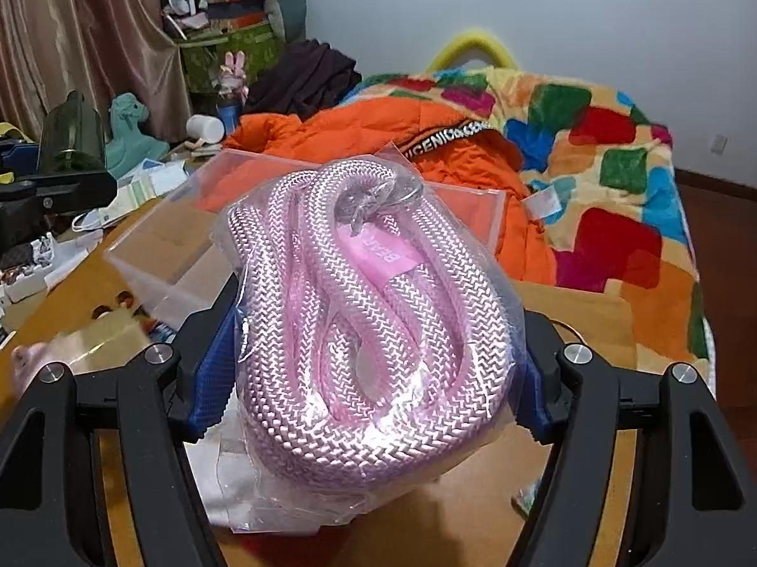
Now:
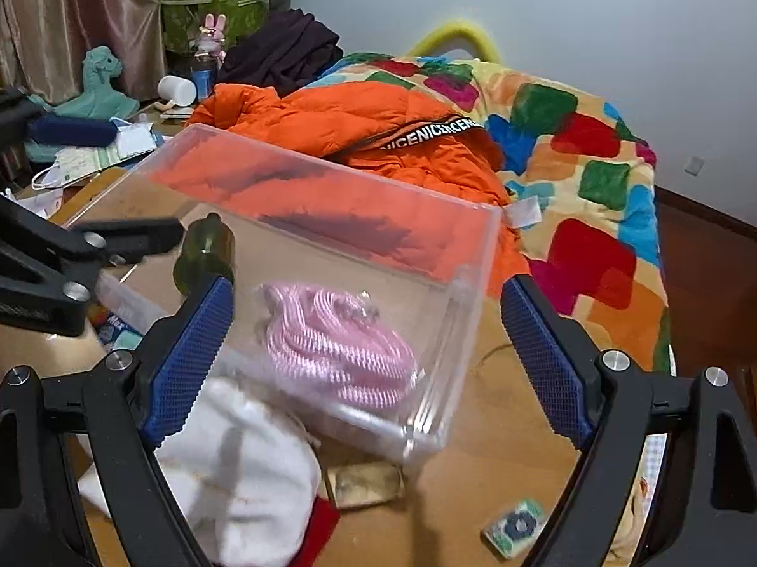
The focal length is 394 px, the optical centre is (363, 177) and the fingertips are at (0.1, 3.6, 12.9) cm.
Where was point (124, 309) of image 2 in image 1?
[171, 318]
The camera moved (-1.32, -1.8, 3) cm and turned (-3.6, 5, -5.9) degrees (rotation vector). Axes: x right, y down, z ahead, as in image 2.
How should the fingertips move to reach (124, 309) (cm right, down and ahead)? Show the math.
In image 1: (171, 318)
Lens distortion: too large to triangulate
Depth by eye ≈ 19.5 cm
Right of the camera ≈ -14.4 cm
Down from the camera ≈ 7.9 cm
Offset = (right, down, depth) - fingertips = (-14.4, 7.9, 19.5) - (0.1, 3.6, 12.9) = (-14.5, 4.3, 6.6) cm
Between the fingers? no
